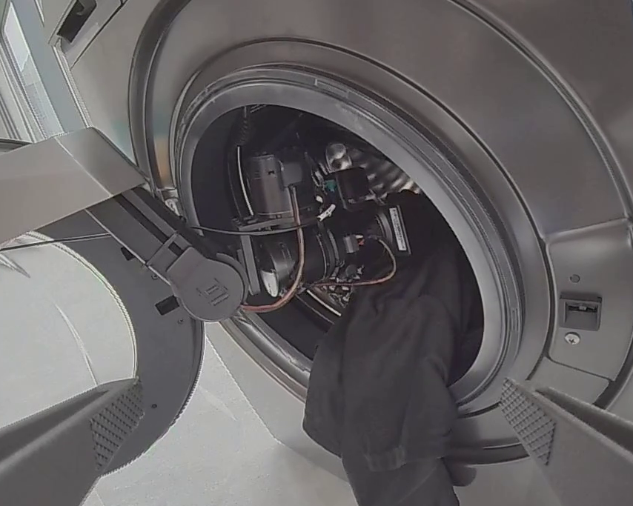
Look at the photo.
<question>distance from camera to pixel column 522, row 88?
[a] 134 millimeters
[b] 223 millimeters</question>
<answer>[a] 134 millimeters</answer>
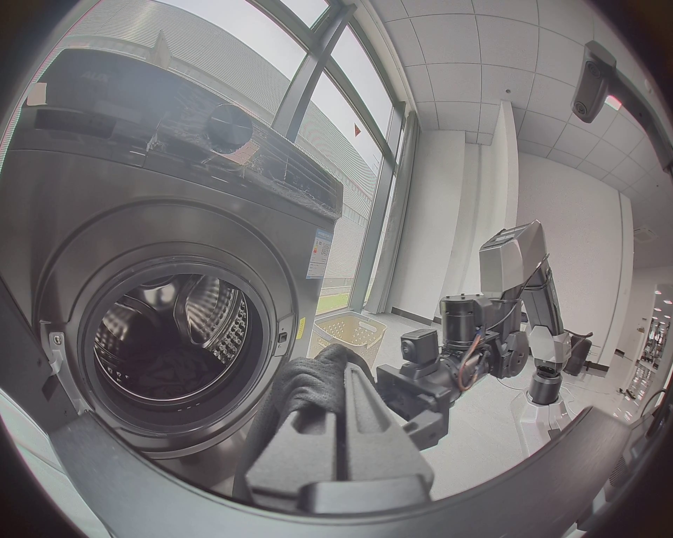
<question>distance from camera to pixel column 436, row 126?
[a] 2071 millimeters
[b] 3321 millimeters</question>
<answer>[a] 2071 millimeters</answer>
